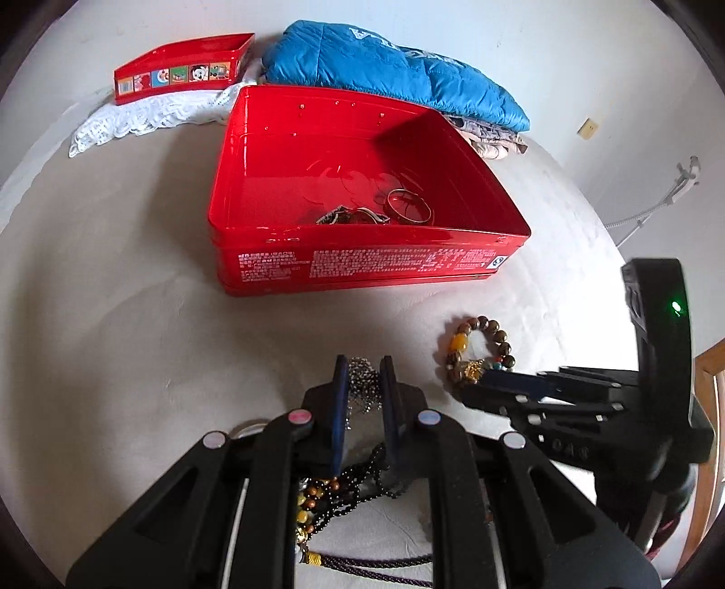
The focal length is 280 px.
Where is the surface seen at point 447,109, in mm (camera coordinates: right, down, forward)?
(135, -304, 361)

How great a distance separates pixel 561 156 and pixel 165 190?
1217 millimetres

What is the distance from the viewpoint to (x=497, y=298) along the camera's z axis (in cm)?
25.2

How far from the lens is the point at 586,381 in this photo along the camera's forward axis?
0.138m

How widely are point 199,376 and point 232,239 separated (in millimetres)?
87

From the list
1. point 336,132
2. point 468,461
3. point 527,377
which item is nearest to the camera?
point 468,461

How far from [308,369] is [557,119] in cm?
107.7

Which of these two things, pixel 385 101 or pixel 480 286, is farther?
pixel 385 101

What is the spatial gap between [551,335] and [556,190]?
0.445 metres

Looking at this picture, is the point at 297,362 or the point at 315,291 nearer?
the point at 297,362

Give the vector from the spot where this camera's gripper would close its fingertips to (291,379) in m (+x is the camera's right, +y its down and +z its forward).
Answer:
(-0.045, 0.016, 0.034)

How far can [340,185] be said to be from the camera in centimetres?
26.9

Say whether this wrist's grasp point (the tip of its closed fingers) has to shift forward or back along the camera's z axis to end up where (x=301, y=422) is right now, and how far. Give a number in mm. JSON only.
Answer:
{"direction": "back", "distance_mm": 55}

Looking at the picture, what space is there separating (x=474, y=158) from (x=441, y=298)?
0.555 feet

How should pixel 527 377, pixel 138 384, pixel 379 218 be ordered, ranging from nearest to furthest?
pixel 138 384 < pixel 527 377 < pixel 379 218

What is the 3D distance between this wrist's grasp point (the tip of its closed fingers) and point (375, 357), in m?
0.059

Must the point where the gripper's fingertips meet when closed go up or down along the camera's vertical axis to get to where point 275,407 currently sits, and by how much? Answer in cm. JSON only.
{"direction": "down", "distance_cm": 3.1}

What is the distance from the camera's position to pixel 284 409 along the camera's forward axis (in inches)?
6.08

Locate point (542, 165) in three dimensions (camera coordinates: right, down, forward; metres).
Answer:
(0.466, -0.347, 0.559)

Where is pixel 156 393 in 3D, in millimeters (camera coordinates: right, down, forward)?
(-130, 60, 131)

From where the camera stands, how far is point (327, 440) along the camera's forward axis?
72 mm

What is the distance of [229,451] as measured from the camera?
0.064 m

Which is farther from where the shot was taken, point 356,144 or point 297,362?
point 356,144

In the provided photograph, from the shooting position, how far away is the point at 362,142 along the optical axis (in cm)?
32.5

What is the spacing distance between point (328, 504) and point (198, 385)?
10.6 cm

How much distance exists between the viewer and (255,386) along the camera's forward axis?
0.156 metres

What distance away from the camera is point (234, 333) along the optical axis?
0.167 m
